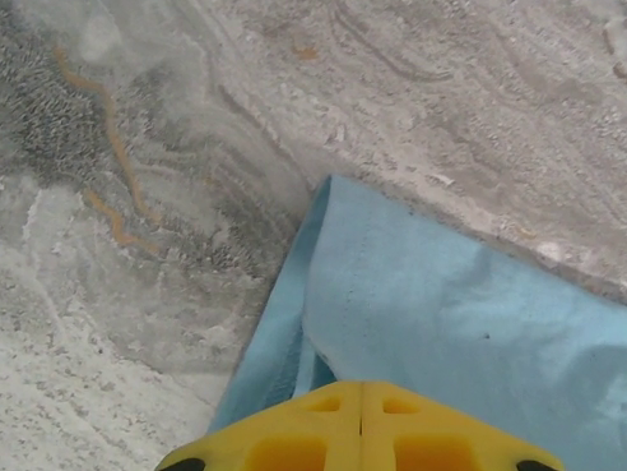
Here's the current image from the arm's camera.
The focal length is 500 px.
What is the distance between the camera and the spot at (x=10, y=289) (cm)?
Roughly 15.8 cm.

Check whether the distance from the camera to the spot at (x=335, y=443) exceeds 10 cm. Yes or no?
No.

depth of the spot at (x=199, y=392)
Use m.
Roughly 0.167 m.

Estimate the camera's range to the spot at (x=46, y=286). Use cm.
Roughly 16.0 cm.

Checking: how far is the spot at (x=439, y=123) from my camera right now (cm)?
Roughly 18.1 cm.

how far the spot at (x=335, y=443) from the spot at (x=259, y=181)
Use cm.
Roughly 11.4 cm.

